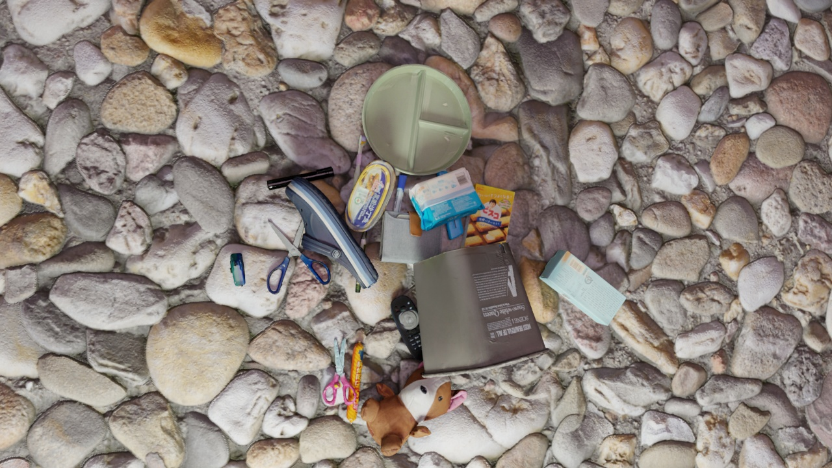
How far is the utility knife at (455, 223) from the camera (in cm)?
123.2
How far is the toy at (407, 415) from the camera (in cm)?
116.2
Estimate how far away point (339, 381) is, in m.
1.17
